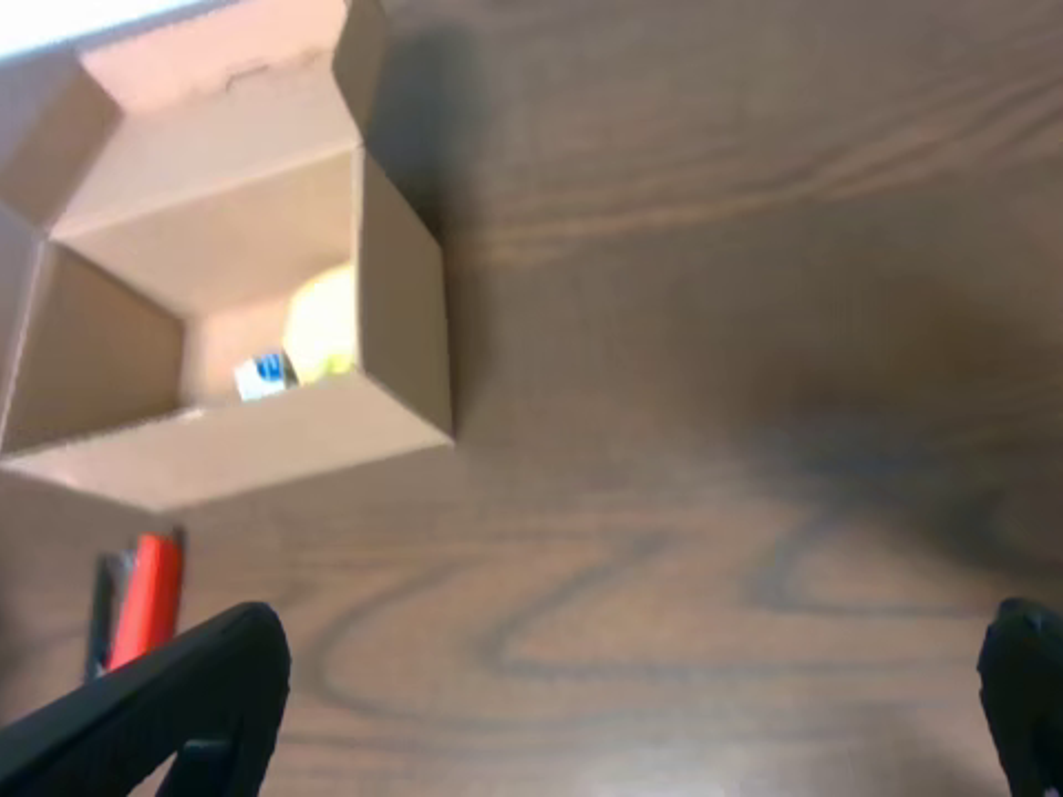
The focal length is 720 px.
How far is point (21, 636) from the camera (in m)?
0.410
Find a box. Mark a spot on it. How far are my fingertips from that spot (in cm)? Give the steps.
Where the fingertips would meet: pixel (625, 659), depth ≈ 9.5 cm
Box: pixel (193, 176), depth ≈ 39.2 cm
Forward = object depth − fingertip depth = 39.2 − 9.5 = 29.7 cm
Right of the fingertips ≈ -23.8 cm
Down from the fingertips ≈ -15.6 cm
Distance = √(forward² + right² + down²) = √(29.7² + (-23.8)² + (-15.6)²) = 41.1 cm
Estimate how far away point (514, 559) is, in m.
0.368
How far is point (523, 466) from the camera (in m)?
0.387
